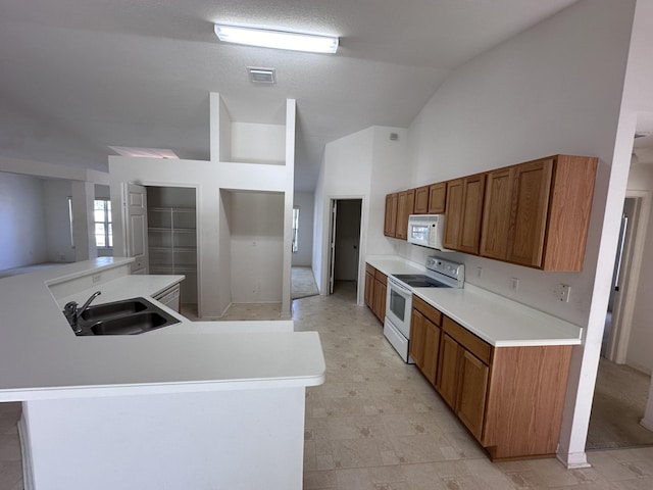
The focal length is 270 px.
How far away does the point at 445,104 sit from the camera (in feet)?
12.0

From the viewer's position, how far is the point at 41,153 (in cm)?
600

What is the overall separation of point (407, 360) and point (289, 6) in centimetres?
375

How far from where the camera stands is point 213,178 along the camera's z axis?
402 cm

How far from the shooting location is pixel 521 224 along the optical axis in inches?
75.4

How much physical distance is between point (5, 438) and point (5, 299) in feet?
3.48

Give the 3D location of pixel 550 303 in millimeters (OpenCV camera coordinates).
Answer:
(1695, 444, 2041)

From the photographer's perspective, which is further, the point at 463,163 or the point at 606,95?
the point at 463,163

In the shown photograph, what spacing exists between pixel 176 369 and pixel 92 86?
465 centimetres

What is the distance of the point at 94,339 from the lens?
1.20 meters

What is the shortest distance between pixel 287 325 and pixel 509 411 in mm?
1631

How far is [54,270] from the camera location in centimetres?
244

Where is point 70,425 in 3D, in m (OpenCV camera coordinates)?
(-0.95, 0.67, 1.00)

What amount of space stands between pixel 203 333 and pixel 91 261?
2.35m

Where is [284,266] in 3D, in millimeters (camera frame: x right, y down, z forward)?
(-686, 356, 4371)

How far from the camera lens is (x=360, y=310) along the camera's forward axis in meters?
4.88

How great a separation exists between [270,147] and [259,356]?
4.40 m

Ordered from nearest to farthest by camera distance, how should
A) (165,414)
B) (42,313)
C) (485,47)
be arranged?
1. (165,414)
2. (42,313)
3. (485,47)

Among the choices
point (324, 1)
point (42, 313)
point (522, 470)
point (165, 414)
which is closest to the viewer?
point (165, 414)

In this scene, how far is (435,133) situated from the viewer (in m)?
3.90

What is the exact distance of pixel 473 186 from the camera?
247 centimetres

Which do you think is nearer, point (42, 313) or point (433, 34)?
point (42, 313)

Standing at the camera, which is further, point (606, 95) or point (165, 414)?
point (606, 95)
